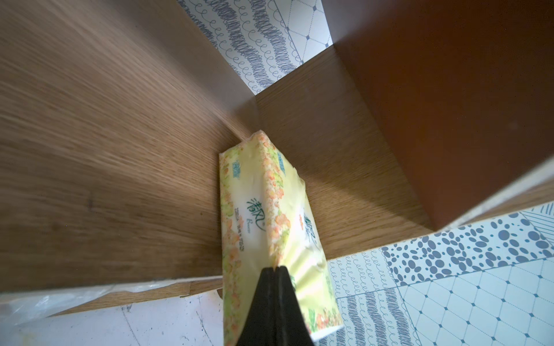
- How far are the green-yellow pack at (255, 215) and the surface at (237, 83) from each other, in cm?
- Approximately 22.8 cm
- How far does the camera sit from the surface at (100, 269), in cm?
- Approximately 7.8 cm
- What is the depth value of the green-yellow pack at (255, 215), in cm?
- Approximately 11.8 cm
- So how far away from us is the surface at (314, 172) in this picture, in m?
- Approximately 0.235 m
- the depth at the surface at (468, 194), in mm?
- Approximately 89 mm
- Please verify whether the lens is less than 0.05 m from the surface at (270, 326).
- No
